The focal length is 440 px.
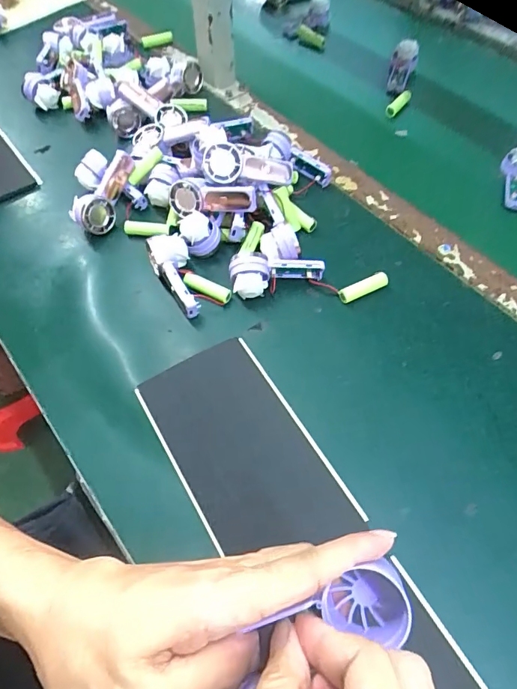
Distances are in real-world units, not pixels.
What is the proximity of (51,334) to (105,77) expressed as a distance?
16.76 inches

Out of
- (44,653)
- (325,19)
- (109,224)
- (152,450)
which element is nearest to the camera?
(44,653)

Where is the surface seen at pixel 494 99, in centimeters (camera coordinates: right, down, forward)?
(48.0, -49.9, 90.5)

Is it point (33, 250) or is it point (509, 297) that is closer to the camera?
point (509, 297)

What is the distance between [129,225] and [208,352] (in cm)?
20.0

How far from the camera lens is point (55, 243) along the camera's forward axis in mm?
514

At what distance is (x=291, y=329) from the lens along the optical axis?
43.4cm

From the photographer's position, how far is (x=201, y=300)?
0.441 meters

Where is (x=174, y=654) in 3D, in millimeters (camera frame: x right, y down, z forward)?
(-36, 133, 191)

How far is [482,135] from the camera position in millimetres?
646

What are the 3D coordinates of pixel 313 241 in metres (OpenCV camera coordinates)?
(0.061, -0.114, 0.493)

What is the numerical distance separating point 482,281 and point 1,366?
1.300m

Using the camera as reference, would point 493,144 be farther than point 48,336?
Yes

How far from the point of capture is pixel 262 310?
444mm

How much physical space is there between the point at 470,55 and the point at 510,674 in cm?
93.7

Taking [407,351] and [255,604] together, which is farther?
[407,351]

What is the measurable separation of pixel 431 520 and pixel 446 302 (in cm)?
21.5

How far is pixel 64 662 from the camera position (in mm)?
184

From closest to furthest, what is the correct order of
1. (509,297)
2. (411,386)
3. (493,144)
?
(411,386)
(509,297)
(493,144)

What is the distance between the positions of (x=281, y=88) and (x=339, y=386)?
0.696 metres

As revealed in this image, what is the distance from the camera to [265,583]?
7.85 inches

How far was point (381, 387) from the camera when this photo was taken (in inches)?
15.72

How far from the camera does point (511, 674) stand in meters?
0.288
